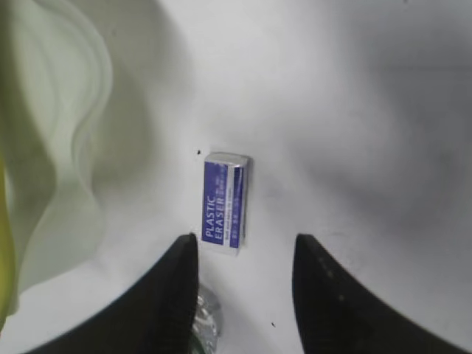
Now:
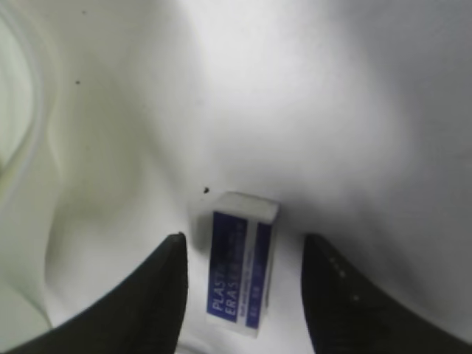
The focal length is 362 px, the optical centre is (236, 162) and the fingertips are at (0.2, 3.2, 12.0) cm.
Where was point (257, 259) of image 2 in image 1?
[235, 193]
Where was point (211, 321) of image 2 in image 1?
[205, 246]
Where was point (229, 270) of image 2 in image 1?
[216, 204]
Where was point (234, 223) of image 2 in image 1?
[219, 168]
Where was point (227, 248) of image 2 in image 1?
[214, 187]
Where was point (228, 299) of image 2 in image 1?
[216, 227]
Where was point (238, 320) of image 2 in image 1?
[224, 243]
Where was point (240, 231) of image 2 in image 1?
[223, 174]
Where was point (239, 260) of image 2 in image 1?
[223, 196]
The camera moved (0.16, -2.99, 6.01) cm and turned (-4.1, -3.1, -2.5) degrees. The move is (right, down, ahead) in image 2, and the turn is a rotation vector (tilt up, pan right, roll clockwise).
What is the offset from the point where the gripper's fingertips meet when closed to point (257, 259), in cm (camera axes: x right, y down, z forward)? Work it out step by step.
In image 1: (235, 193)
Lens distortion: small
Corrected for the turn = (235, 193) rotated by (4.1, 3.1, 2.5) degrees = (254, 167)
Parallax in y = 167 − 259 = -92 px
Pixels from centre = 167 − 162 = 5 px
Depth = (focal length × move down − pixels from centre × move ahead) / parallax = (362 × (-2.99) − 5 × 6.01) / (-92) = (-1082.38 − 30.05) / (-92) = -1112.43 / (-92) = 12.1 cm
Right of the camera = (x − centre x) × depth / focal length = (257 − 236) × 12.1 / 362 = 0.7 cm
Down from the camera = (y − centre y) × depth / focal length = (259 − 162) × 12.1 / 362 = 3.2 cm
From the fingertips = (right, down, depth) − fingertips = (0.7, 3.2, 12.1) − (0.2, 3.2, 12.0) = (0.5, 0.0, 0.1) cm
Is that point where the fingertips would close? yes
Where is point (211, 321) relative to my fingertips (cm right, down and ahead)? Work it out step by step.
In image 1: (205, 246)
Lens distortion: small
Corrected for the turn = (205, 246) rotated by (4.1, 3.1, 2.5) degrees = (222, 218)
Parallax in y = 218 − 321 = -103 px
Pixels from centre = 218 − 162 = 56 px
Depth = (focal length × move down − pixels from centre × move ahead) / parallax = (362 × (-2.99) − 56 × 6.01) / (-103) = (-1082.38 − 336.56) / (-103) = -1418.94 / (-103) = 13.8 cm
Right of the camera = (x − centre x) × depth / focal length = (211 − 236) × 13.8 / 362 = -1.0 cm
Down from the camera = (y − centre y) × depth / focal length = (321 − 162) × 13.8 / 362 = 6.1 cm
From the fingertips = (right, down, depth) − fingertips = (-1.0, 6.1, 13.8) − (0.2, 3.2, 12.0) = (-1.2, 2.9, 1.8) cm
Is that point where the fingertips would close? no
